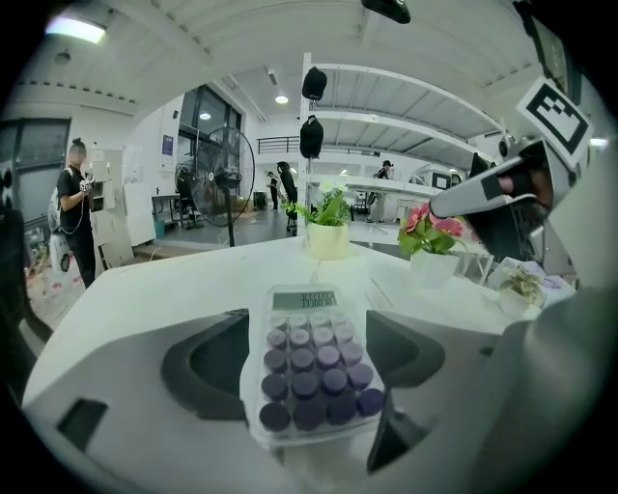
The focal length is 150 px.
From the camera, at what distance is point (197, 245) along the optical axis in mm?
1833

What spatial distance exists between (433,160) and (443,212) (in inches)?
70.14

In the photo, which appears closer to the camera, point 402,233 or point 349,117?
point 402,233

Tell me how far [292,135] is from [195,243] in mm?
6266

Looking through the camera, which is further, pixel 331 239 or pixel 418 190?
pixel 418 190

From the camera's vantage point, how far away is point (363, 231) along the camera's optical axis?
110.9cm

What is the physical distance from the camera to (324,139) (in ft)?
3.756

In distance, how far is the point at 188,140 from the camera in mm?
2798

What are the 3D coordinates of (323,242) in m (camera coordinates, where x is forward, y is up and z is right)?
(0.336, 0.006, 0.034)

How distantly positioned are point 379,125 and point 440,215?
3.405 ft

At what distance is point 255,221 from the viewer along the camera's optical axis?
3610 millimetres

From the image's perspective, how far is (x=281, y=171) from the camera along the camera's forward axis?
1.877 meters

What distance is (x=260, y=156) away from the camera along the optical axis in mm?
6004

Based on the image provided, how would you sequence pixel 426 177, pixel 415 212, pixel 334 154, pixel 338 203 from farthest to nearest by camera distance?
pixel 334 154 → pixel 426 177 → pixel 338 203 → pixel 415 212

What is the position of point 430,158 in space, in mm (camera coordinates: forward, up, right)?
(1133, 907, 1263)

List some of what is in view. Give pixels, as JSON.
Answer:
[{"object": "calculator", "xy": [309, 358]}]

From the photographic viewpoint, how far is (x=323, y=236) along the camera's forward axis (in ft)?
1.092

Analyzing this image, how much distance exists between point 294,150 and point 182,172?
4767 mm
